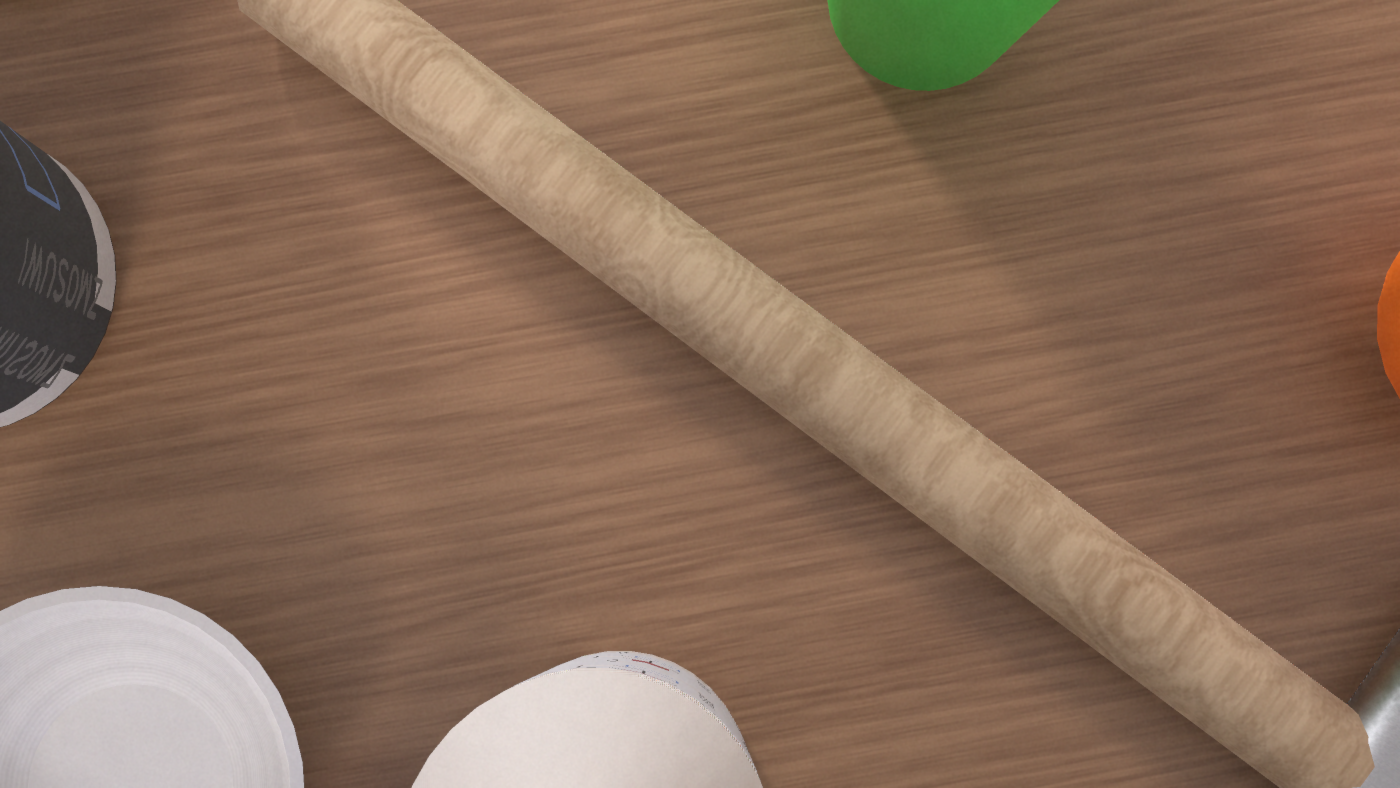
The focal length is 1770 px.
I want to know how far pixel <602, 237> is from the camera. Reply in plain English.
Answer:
Pixel <602, 237> lies at roughly 41.2 cm from the camera.
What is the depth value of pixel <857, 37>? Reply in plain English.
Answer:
In this image, the depth of pixel <857, 37> is roughly 41.8 cm.
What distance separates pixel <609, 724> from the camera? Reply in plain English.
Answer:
By my estimate, pixel <609, 724> is 27.3 cm from the camera.
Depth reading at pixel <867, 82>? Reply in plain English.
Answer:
The z-distance from the camera to pixel <867, 82> is 44.2 cm.
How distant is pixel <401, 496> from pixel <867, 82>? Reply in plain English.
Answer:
The segment joining pixel <867, 82> and pixel <401, 496> has a length of 15.4 cm.
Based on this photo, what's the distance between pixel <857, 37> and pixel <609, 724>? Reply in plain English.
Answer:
The segment joining pixel <857, 37> and pixel <609, 724> has a length of 20.4 cm.
